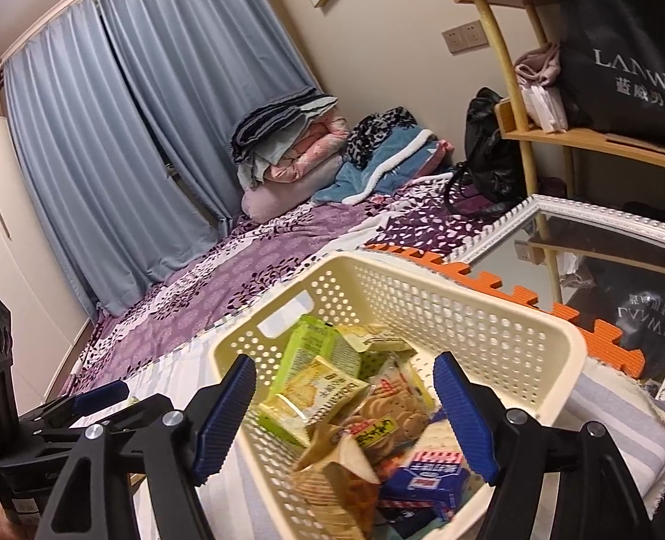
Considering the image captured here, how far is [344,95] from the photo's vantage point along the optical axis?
58.29 inches

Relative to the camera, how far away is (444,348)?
0.852 ft

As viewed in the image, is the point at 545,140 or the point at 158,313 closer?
the point at 545,140

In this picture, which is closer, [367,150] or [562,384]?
[562,384]

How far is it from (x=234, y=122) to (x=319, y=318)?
5.350 feet

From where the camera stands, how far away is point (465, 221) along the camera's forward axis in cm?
70.3

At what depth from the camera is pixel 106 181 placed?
1239mm

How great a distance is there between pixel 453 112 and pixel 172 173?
1.38m

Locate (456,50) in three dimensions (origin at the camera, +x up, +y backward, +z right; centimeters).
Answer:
(73.3, -72.9, 39.9)

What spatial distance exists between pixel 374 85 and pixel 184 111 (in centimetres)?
101.8

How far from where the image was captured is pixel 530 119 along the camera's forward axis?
455mm

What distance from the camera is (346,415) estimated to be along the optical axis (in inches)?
8.40

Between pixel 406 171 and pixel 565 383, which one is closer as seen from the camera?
pixel 565 383

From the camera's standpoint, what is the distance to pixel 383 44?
991 mm

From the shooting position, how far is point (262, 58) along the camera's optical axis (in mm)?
1446

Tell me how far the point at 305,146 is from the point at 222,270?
2.237 ft

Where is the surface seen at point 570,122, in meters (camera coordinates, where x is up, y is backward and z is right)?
(0.299, -0.395, 0.465)
